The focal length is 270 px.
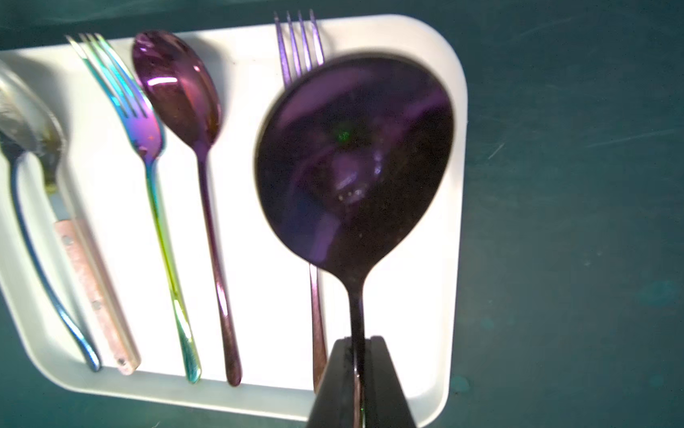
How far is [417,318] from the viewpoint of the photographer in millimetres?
164

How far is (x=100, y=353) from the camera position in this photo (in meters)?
0.22

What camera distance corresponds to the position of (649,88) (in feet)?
0.38

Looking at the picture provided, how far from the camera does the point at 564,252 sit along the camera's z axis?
14.1 cm

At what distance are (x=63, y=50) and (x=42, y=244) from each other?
0.422 feet

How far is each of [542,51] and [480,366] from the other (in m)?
0.16

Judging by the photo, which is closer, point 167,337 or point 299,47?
point 299,47

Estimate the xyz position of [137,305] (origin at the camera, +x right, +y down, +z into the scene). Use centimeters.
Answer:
(-14.7, 6.1, 19.9)

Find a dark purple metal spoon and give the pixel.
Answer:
(354,158)

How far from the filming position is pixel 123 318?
0.20 m

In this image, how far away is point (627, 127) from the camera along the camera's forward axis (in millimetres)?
121

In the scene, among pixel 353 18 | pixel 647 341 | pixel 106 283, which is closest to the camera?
pixel 353 18

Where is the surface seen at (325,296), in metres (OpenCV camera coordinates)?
(-0.010, 0.048, 0.171)

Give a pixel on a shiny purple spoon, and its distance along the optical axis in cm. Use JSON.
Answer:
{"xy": [178, 95], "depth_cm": 13.4}

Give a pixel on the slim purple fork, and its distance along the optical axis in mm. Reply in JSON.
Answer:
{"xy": [284, 63], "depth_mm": 134}

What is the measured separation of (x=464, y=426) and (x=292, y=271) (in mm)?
151

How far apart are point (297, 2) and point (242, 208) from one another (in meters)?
0.10

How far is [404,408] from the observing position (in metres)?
0.07

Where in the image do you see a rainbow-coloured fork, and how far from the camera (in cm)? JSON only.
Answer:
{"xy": [132, 108], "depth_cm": 15.0}

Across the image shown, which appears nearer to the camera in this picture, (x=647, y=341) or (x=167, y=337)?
(x=647, y=341)

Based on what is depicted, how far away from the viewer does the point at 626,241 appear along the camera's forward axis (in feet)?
0.44
